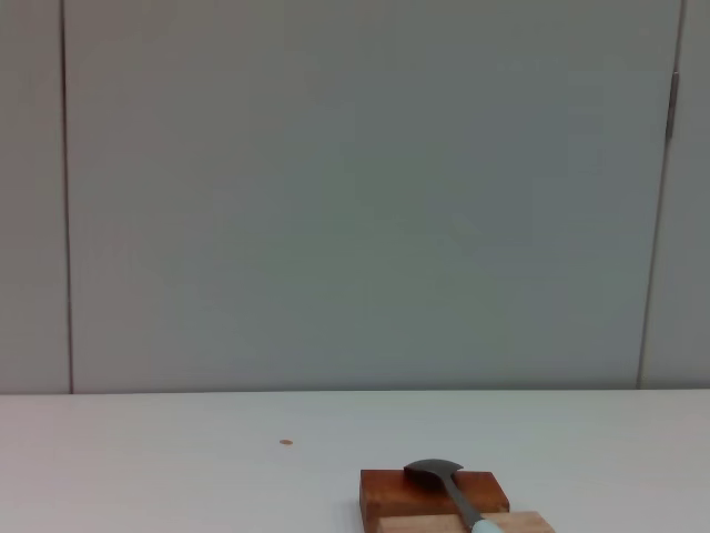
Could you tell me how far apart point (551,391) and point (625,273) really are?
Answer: 10 centimetres
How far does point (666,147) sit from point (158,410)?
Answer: 39 centimetres
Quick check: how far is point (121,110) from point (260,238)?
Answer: 11 centimetres
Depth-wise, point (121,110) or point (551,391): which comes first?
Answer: point (121,110)
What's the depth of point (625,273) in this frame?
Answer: 49 centimetres
